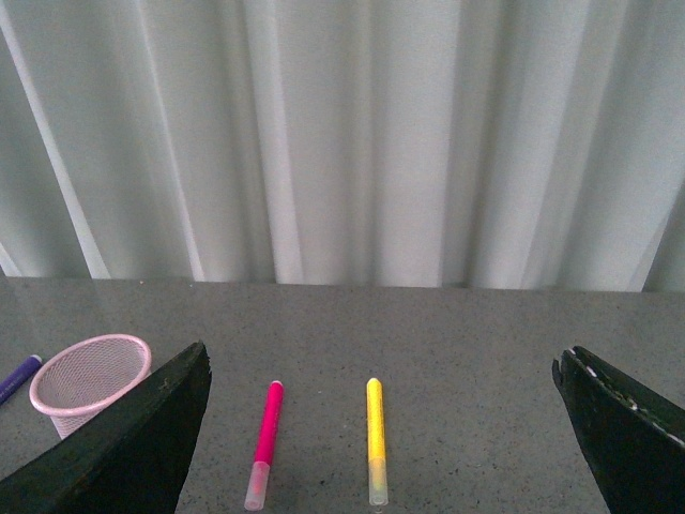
Q: Still short of the pink cup after the jaws advance 5 inches straight ahead?
A: Yes
Q: is the pink cup more right than the gripper fingers
A: No
Q: In the end effector frame, what up/down move lines me up with the pink cup, in inches? Just the number. Positive means down.
A: 8.4
